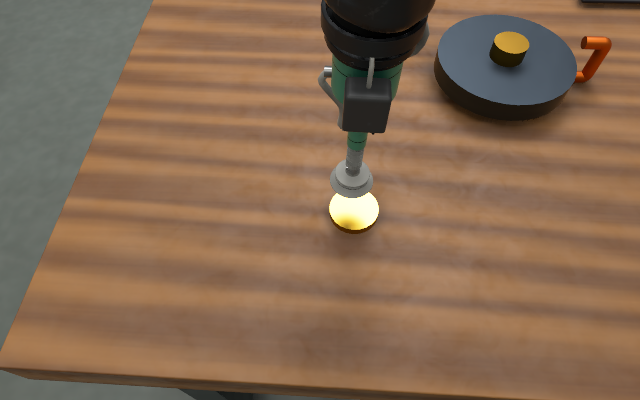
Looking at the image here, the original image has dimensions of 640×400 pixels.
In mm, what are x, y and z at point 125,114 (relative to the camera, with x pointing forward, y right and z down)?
(600, -264, -116)

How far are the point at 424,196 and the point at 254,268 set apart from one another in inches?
8.39

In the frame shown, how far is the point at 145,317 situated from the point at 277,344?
13.8cm

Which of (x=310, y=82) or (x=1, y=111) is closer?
(x=310, y=82)

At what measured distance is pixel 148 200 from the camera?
0.524m

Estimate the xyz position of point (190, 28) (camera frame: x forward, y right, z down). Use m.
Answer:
(0.696, -0.204, -0.270)

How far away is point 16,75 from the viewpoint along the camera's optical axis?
1823 millimetres

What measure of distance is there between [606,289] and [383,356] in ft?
0.797

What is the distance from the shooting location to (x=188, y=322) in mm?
445

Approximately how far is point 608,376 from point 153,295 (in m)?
0.448

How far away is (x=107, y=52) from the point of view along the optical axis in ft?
6.199

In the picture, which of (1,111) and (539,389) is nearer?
(539,389)

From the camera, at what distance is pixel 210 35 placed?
27.01 inches

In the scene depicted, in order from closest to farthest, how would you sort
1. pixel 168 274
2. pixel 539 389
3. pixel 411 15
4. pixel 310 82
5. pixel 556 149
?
pixel 411 15
pixel 539 389
pixel 168 274
pixel 556 149
pixel 310 82

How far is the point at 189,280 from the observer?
0.469 meters

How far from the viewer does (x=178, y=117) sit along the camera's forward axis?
1.951 ft

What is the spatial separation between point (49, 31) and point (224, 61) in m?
1.783

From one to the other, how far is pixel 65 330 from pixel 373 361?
0.307m

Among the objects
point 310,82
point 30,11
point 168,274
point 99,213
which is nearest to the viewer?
point 168,274

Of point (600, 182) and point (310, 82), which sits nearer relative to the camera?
point (600, 182)

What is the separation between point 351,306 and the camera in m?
0.450

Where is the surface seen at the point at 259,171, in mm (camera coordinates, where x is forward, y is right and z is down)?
(544, -74, -35)

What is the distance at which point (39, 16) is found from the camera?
2.034 metres
